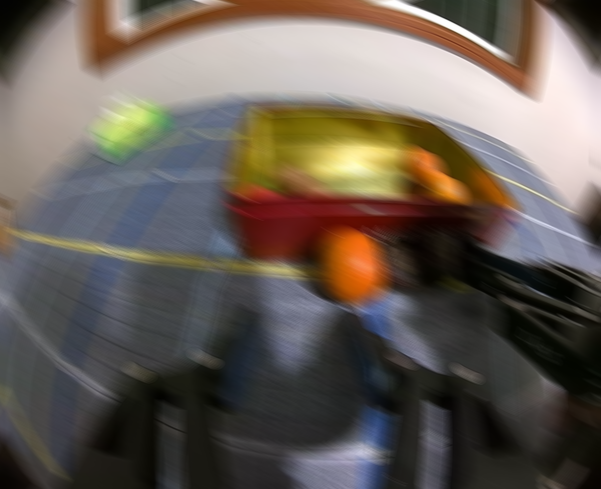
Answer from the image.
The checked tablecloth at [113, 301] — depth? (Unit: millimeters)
The depth is 126 millimeters.
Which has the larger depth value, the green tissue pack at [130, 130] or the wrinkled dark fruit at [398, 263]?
The green tissue pack, it's more distant.
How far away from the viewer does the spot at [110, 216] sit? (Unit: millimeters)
I'd estimate 181 millimeters.
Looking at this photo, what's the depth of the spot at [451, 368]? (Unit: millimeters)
Roughly 107 millimeters from the viewpoint.
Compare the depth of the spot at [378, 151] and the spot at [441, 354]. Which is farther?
The spot at [378, 151] is the more distant one.
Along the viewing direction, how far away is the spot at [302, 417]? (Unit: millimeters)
About 95 millimeters.
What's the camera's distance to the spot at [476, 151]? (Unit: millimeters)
Close to 328 millimeters.
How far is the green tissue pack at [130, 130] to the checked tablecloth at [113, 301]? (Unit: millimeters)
approx 322 millimeters
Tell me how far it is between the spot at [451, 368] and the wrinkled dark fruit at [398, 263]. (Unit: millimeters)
It's about 76 millimeters.
